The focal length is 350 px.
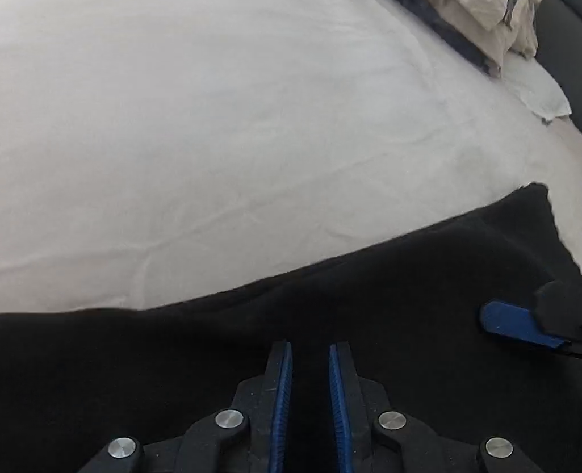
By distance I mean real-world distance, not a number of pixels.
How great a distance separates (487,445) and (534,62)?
4.003ft

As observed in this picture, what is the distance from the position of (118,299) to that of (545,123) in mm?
1065

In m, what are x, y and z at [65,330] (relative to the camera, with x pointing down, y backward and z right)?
(0.028, -0.092, -0.073)

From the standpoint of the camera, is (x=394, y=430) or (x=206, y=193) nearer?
(x=394, y=430)

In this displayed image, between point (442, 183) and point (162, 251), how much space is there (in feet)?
0.663

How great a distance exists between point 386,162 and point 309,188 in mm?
75

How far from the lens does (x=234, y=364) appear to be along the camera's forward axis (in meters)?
0.113

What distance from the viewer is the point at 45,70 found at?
150mm

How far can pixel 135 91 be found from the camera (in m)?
0.166

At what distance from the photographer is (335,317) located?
0.445ft

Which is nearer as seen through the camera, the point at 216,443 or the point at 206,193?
the point at 216,443

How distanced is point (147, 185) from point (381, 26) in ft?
1.632

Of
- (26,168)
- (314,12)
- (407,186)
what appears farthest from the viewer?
(314,12)

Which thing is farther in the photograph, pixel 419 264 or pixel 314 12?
pixel 314 12

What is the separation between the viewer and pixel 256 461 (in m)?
0.063

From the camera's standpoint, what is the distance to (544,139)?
604 mm

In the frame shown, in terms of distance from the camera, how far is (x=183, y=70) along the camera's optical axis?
0.193m

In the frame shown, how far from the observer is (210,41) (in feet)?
0.744

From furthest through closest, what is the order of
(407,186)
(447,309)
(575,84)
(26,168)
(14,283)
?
(575,84)
(407,186)
(447,309)
(26,168)
(14,283)

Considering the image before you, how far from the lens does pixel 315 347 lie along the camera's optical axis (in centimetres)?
12.5

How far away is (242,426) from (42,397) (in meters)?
0.067

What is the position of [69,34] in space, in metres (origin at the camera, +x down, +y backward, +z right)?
(-0.142, -0.175, -0.153)

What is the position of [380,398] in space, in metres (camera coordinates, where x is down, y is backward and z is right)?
(0.043, -0.084, 0.024)
